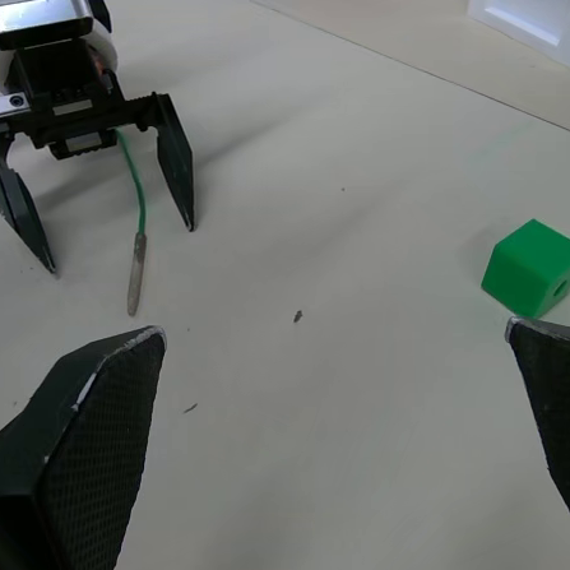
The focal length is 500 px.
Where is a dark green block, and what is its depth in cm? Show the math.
Pixel: (534, 267)
Opposite edges: (508, 309), (554, 230)
Size in pixels = sqrt((554 - 508)^2 + (309 - 230)^2) = 91 px
Physical size: about 4.1 cm
Depth = focal length * physical size / size in pixels = 500 * 4.1 / 91 = 22.5 cm
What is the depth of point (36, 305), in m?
0.251
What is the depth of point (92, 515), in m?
0.067
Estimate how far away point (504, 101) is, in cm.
37.0
